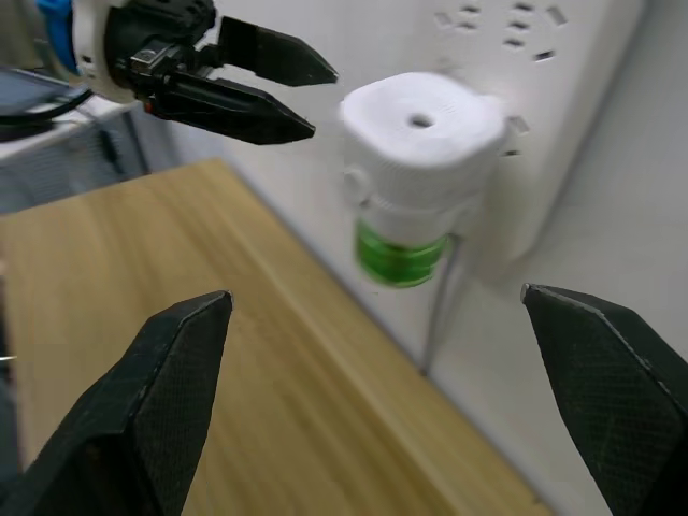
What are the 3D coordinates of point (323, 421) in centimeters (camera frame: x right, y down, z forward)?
(-1.8, 13.9, 35.8)

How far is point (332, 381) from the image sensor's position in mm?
385

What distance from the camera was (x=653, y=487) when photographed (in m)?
0.062

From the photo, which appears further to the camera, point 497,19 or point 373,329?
point 373,329

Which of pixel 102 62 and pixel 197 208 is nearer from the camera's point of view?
pixel 102 62

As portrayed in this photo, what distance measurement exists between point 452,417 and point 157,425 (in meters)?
0.344

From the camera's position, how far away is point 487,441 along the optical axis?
0.351 meters

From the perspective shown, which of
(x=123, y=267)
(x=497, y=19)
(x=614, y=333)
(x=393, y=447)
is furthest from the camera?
(x=123, y=267)

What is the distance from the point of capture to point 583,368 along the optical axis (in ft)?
0.260

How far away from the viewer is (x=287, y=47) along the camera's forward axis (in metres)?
0.244

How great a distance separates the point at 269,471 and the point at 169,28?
11.98 inches

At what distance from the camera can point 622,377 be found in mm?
68

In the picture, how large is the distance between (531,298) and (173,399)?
3.10 inches

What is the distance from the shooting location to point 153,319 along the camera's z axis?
0.084 meters

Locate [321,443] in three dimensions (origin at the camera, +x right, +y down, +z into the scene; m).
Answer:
(-0.018, 0.152, 0.345)

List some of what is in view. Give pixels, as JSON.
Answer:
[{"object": "heater", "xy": [421, 135]}]

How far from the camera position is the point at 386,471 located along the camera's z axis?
33.4cm

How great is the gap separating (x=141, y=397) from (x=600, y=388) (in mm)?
76
